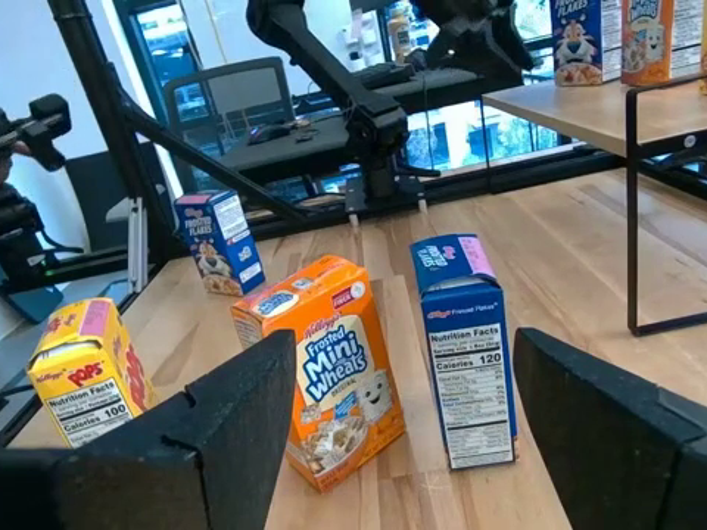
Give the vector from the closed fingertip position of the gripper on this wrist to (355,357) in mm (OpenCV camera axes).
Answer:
(-12, 36, 177)

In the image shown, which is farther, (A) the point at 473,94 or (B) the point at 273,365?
(A) the point at 473,94

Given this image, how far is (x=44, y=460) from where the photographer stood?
36 mm

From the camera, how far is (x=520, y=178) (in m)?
0.730

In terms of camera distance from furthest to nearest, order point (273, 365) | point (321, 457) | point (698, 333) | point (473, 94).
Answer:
point (473, 94) > point (698, 333) > point (321, 457) > point (273, 365)

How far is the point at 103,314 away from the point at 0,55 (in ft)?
12.579

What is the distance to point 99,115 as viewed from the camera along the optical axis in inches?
27.23

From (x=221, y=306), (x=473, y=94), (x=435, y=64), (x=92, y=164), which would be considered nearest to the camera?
(x=435, y=64)

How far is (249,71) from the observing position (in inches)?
67.42

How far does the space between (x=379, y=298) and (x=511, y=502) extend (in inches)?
10.82

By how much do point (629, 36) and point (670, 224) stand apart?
8.01 inches

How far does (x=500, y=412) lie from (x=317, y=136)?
1.046 m

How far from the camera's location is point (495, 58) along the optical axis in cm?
53.7

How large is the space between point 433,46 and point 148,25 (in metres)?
3.560

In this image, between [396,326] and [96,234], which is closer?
[396,326]

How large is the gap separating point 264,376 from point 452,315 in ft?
0.548

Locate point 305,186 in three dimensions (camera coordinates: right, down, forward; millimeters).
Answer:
(-110, -183, 1119)

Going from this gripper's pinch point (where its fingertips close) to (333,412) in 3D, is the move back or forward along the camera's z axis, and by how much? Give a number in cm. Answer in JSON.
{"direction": "forward", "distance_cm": 17.4}

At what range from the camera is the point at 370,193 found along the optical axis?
2.481 ft

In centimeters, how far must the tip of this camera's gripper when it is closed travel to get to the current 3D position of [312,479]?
21.7

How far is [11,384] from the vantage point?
18.12 inches

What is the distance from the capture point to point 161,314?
595mm

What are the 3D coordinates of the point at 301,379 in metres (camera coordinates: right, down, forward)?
(-0.029, 0.063, 0.267)

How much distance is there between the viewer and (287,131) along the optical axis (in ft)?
4.465

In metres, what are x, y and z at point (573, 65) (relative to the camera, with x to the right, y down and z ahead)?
(0.262, -0.238, 0.560)

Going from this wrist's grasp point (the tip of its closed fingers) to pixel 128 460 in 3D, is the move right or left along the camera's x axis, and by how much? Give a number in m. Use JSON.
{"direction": "left", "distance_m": 0.035}

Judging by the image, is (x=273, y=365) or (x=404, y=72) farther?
(x=404, y=72)
